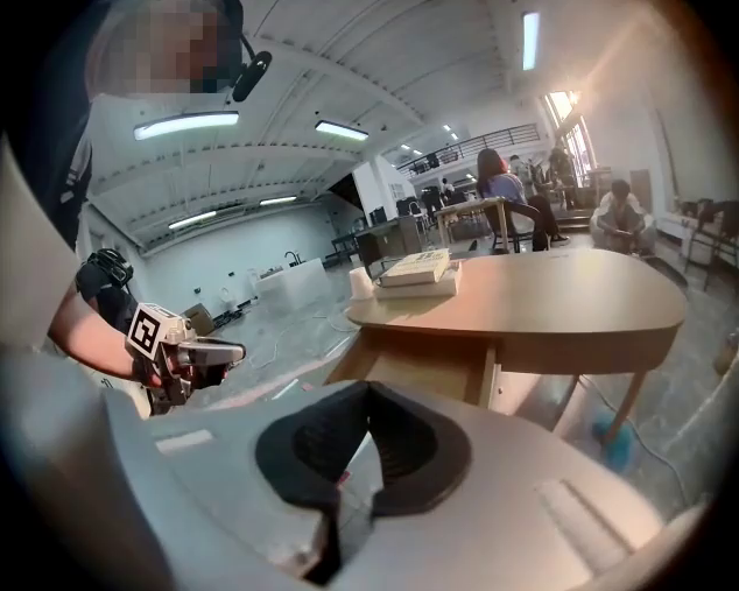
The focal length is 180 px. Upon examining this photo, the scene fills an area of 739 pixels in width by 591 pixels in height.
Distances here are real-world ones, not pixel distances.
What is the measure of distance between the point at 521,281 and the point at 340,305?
184.2cm

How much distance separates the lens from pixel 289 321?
2134mm

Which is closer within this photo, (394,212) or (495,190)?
(495,190)

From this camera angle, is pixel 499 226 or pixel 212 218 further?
pixel 212 218

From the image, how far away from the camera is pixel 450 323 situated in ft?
1.074

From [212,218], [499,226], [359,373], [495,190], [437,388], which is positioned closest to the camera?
[437,388]

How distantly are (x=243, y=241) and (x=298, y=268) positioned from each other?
12.471 ft

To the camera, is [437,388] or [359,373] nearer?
[437,388]

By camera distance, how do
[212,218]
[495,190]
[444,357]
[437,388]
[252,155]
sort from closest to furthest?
[437,388] → [444,357] → [495,190] → [252,155] → [212,218]

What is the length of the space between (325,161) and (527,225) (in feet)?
15.393

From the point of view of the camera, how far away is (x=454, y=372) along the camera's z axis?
341mm

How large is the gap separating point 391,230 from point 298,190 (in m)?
4.134

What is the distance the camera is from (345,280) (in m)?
3.234

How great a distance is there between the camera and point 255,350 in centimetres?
159.2

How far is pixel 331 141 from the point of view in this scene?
3055 mm

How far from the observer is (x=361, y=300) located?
61.2cm

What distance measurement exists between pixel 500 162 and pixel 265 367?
8.152ft

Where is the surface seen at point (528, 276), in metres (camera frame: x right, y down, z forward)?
(0.429, -0.051, 0.379)

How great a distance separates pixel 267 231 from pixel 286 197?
1.301 m

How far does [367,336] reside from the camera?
507 millimetres

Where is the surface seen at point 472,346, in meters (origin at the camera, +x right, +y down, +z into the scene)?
(0.235, 0.117, 0.360)

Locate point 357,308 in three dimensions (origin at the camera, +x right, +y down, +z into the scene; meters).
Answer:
(-0.039, 0.041, 0.562)

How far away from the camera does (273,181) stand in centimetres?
383.3
